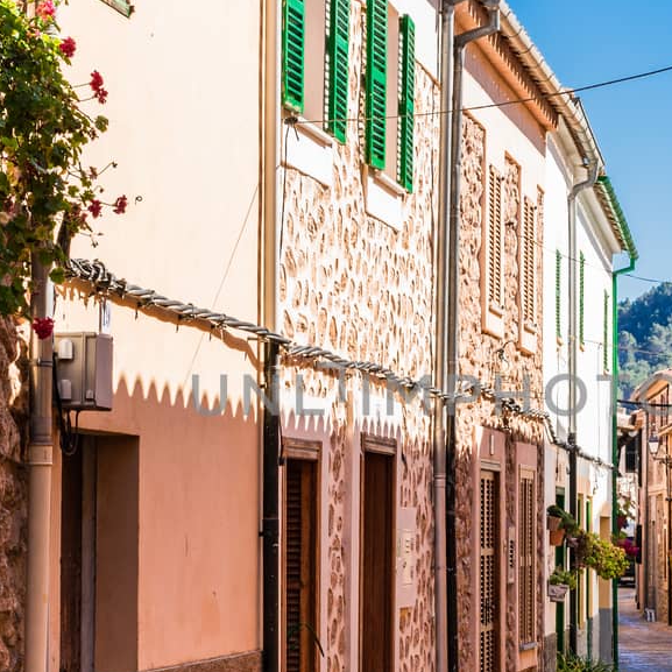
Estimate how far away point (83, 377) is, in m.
7.85
